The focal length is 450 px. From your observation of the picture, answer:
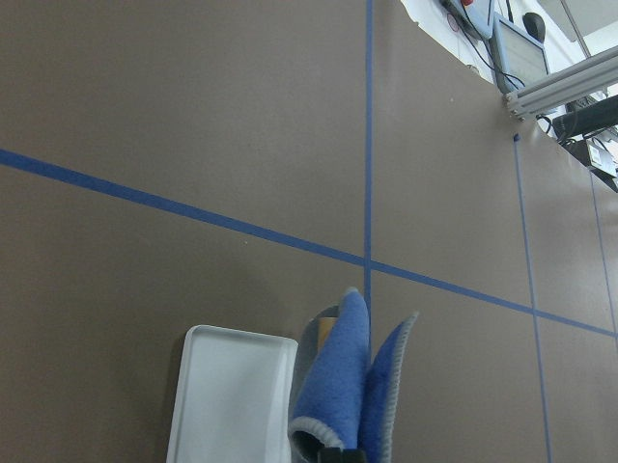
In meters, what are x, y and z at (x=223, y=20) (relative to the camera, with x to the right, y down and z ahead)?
(-0.083, -0.206, 0.432)

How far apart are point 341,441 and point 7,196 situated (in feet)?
0.84

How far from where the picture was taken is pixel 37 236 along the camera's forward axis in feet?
0.96

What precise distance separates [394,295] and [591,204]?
75.0cm

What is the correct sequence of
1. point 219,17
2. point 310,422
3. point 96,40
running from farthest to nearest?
point 219,17
point 96,40
point 310,422

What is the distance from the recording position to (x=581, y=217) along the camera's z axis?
950mm

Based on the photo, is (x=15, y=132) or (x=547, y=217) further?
(x=547, y=217)

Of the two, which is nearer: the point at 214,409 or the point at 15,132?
the point at 15,132

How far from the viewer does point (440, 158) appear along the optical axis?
633 mm

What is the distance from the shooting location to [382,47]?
600 millimetres

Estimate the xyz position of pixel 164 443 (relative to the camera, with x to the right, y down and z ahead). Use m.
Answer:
(-0.102, 0.147, 0.314)

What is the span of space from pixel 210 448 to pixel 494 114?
27.70 inches

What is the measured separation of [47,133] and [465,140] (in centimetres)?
57.6

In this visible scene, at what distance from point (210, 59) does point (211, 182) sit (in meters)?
0.12

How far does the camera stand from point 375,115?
555mm

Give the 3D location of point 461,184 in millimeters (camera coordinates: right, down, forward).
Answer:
(220, -72, 653)

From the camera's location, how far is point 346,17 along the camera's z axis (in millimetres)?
561

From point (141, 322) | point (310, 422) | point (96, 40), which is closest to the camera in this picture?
point (310, 422)

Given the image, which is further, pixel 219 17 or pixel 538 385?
pixel 538 385

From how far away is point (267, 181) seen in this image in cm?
42.4

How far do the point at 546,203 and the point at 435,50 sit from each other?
0.37 m

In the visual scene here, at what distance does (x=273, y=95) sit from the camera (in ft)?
1.48

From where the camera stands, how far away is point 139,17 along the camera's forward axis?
37.4 centimetres
